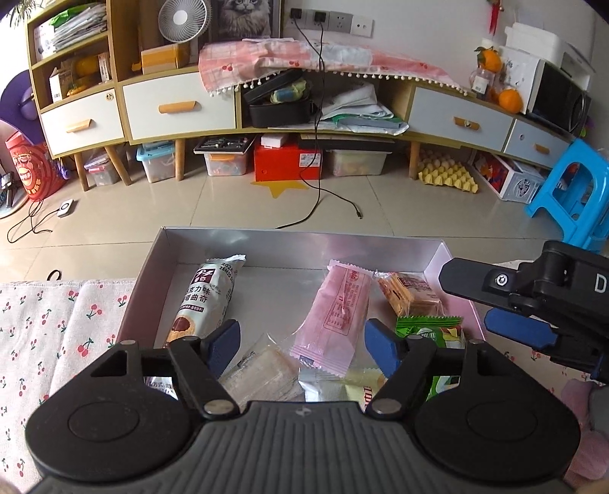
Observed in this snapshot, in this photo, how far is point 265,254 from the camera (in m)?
0.239

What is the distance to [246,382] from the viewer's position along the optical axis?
158 mm

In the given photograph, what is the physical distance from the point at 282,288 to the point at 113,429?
0.196 meters

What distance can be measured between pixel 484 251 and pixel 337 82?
73.7 centimetres

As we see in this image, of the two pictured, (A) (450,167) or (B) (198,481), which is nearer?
(B) (198,481)

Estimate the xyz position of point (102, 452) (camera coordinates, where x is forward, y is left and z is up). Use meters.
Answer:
(0.036, 0.040, -0.039)

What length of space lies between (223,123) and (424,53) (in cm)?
82.9

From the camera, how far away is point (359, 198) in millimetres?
897

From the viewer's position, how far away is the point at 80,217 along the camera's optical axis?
0.783m

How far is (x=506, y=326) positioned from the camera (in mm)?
141

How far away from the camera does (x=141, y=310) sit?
0.573 feet

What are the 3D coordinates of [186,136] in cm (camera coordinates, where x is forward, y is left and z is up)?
(78.3, 36.3, 38.4)

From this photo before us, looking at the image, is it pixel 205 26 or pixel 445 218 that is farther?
pixel 445 218

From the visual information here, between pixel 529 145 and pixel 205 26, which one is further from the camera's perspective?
pixel 529 145

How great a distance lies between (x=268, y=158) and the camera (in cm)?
87.3

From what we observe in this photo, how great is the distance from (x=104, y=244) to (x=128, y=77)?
0.539 m

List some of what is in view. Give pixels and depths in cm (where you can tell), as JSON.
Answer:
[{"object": "long pink plastic-wrapped snack bar", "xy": [335, 317], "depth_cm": 18.1}, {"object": "white cylindrical biscuit roll", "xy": [208, 300], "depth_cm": 18.4}, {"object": "green crinkle-edged sachet", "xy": [430, 333]}, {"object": "shallow grey cardboard tray", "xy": [297, 241], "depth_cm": 23.3}, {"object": "blue plastic stool", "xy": [571, 198]}, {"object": "low white-drawered cabinet", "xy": [179, 106], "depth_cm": 69.3}]

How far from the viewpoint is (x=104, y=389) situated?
0.182 feet
